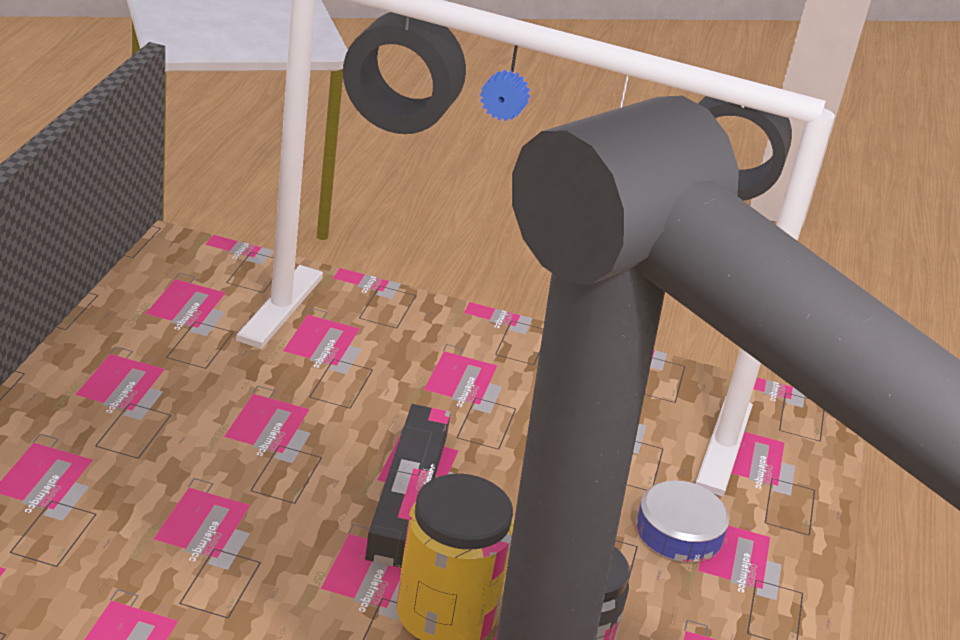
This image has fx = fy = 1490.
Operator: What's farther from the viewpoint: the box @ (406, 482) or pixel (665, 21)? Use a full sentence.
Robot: Checking the box @ (406, 482) against pixel (665, 21), the farther from the camera turns out to be pixel (665, 21).
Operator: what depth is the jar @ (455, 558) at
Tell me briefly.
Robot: The jar @ (455, 558) sits 121 centimeters from the camera.
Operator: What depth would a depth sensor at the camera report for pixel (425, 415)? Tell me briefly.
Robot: The scene depth at pixel (425, 415) is 148 centimeters.
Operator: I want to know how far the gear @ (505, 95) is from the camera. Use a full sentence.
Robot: The camera sees the gear @ (505, 95) at a depth of 141 centimeters.
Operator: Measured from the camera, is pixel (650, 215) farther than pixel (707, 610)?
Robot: no
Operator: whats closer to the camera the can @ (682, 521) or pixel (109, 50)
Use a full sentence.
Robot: Between the can @ (682, 521) and pixel (109, 50), the one that comes first in depth is the can @ (682, 521).
